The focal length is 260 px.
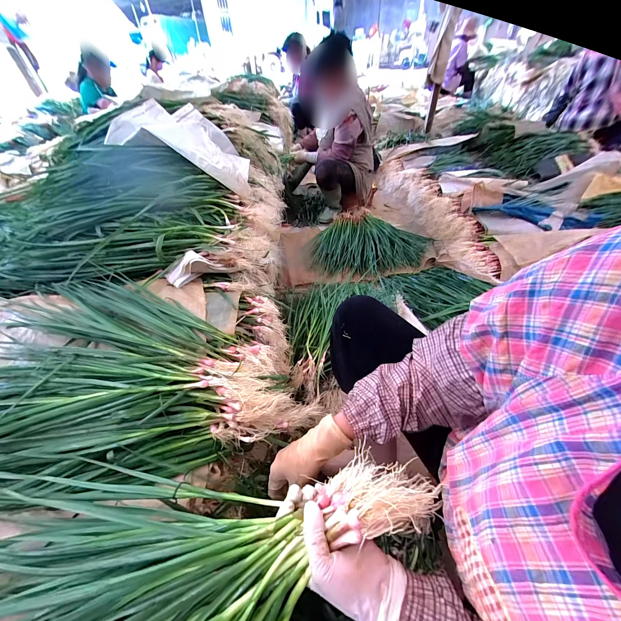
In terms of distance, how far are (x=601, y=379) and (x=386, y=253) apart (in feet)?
3.938

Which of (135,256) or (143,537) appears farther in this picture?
(135,256)

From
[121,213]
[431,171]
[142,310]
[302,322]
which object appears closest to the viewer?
[142,310]

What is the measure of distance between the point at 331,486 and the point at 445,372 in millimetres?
205

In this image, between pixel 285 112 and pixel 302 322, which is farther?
pixel 285 112

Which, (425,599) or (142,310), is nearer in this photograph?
(425,599)

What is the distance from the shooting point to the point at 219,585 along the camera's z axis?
276 millimetres

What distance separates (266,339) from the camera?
722mm

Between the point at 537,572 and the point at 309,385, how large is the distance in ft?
1.970

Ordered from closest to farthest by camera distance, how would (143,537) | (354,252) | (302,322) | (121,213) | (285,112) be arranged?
(143,537) → (121,213) → (302,322) → (354,252) → (285,112)

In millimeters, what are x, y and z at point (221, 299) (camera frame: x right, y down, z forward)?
(-233, -29, 681)

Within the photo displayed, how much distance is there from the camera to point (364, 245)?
1.368 meters

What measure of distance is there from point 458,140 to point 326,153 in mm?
1296

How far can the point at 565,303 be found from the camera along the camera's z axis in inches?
8.09

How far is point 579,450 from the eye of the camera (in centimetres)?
18.8

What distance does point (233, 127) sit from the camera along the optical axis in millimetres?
896

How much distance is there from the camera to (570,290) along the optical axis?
8.04 inches

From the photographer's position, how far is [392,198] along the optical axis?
6.313 ft

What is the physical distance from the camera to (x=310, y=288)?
1.245 metres

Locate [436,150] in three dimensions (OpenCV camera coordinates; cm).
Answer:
(97.1, -122.8, 201.3)

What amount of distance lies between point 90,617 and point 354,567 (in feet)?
0.903

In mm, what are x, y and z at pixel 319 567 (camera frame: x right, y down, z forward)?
(9, 254, 258)

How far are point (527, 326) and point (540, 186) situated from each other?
1932 millimetres
